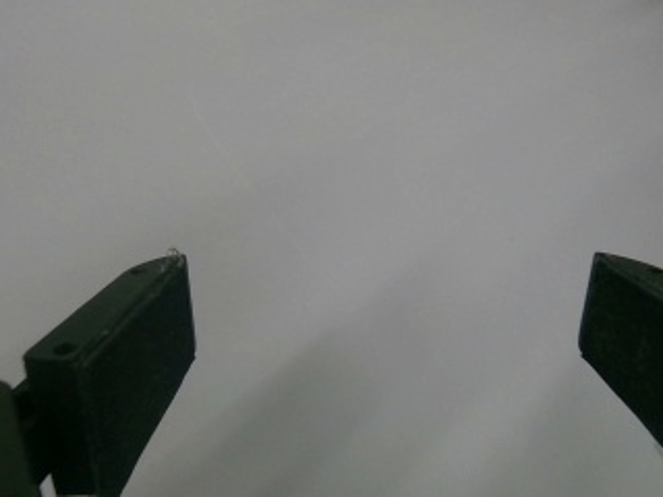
Prompt: How far is the point at (471,446) from me, looking through this camera?
Response: 13.4cm.

Prompt: Next: the point at (27,396) or the point at (34,75), which is closer to the camera?
Response: The point at (27,396).

Prompt: what is distance between the point at (27,396) and the point at (413,377)
Response: 11.0cm.

Prompt: Need the farther of the point at (280,193) and the point at (413,377) from the camera.
Response: The point at (280,193).

